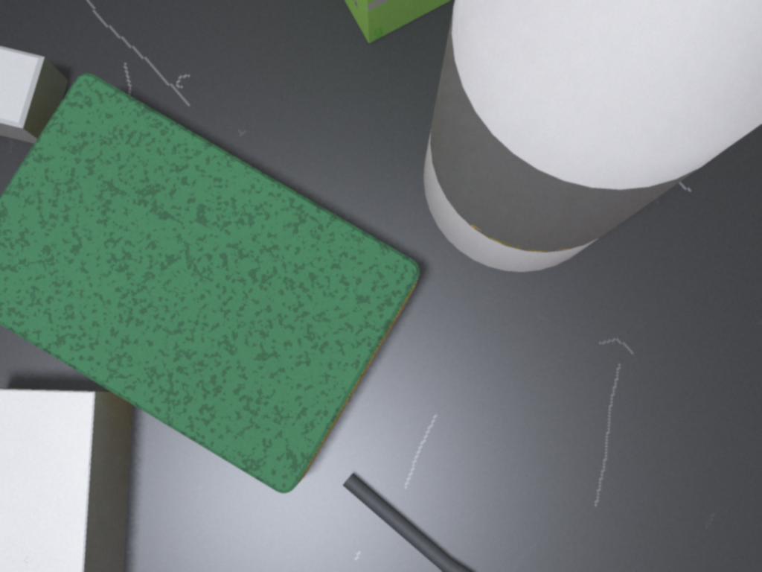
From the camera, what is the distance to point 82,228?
248mm

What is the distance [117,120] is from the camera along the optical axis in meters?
0.25

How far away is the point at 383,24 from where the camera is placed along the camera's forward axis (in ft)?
0.91

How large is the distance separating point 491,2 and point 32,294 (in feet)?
0.54

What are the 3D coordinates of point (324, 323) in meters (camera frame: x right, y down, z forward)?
(-0.016, 0.010, 0.244)

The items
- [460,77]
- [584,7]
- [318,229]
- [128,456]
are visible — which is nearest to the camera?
[584,7]

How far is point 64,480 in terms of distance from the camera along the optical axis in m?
0.23

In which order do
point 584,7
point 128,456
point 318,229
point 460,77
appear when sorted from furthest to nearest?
point 128,456
point 318,229
point 460,77
point 584,7

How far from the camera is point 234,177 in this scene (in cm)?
24.9

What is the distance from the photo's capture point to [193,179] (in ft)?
0.82

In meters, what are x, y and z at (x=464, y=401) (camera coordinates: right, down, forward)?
(0.026, 0.035, 0.273)

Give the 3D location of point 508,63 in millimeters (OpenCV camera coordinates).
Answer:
(20, -34, 139)

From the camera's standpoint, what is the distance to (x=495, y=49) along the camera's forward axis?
140mm

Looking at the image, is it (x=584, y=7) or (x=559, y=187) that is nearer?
(x=584, y=7)

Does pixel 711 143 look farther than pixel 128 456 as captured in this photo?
No

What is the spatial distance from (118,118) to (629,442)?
178 millimetres

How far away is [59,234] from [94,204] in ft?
0.04

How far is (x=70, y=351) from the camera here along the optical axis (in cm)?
24.4

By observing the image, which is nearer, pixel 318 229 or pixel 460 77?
pixel 460 77

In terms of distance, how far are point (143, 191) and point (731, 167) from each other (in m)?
0.18

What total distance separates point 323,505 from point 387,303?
6.9 centimetres

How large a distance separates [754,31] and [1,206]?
0.666 ft

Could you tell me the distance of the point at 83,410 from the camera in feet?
0.77
